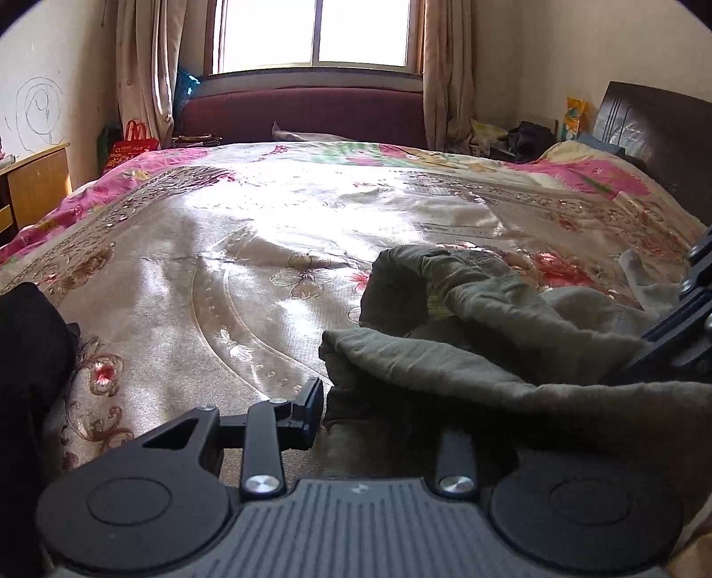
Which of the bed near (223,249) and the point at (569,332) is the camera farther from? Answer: The bed near (223,249).
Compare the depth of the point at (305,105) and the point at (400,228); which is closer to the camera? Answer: The point at (400,228).
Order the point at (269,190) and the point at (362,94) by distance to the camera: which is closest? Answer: The point at (269,190).
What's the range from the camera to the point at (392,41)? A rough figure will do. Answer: 175 centimetres.
